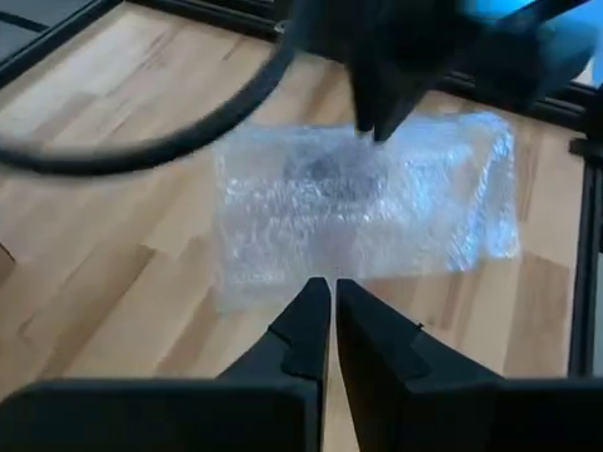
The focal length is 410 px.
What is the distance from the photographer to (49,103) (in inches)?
20.51

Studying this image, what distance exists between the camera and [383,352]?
0.066 m

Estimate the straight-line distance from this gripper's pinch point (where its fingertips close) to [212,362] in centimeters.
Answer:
26.5

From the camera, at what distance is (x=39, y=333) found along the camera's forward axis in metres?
0.351

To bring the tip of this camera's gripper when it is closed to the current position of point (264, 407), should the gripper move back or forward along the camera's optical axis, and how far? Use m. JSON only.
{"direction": "back", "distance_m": 0.075}

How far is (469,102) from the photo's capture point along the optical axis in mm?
542

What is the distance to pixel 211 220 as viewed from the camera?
1.393 ft

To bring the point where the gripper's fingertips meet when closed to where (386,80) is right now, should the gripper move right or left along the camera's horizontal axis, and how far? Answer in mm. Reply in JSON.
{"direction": "right", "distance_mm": 37}

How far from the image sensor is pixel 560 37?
18.0 centimetres

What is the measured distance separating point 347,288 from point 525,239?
0.394 meters

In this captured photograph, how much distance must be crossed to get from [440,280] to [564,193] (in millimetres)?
197

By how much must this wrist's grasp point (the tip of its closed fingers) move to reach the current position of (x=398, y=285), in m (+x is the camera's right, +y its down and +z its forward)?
(0.084, 0.037, 0.279)

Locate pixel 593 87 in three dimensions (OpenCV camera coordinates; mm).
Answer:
(380, -181, 530)

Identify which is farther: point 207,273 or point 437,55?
point 207,273

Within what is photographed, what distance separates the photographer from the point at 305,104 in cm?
53.3

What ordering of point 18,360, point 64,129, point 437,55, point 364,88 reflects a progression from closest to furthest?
point 437,55
point 364,88
point 18,360
point 64,129

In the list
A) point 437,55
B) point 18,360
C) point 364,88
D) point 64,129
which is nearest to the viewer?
point 437,55

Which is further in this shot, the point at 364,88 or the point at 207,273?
the point at 207,273

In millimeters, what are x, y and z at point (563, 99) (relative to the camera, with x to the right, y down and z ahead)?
(341, -165, 531)

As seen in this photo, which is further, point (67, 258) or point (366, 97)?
point (67, 258)

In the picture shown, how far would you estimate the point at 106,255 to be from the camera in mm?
397

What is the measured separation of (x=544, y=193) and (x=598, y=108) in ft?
0.453

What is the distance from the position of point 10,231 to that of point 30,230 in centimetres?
2.0

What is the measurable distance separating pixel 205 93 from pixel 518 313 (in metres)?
0.449

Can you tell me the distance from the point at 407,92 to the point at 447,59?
0.095 feet

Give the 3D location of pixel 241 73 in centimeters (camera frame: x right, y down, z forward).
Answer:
(-8.4, -21.3, 56.7)

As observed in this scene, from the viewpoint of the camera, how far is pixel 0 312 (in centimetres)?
36.0
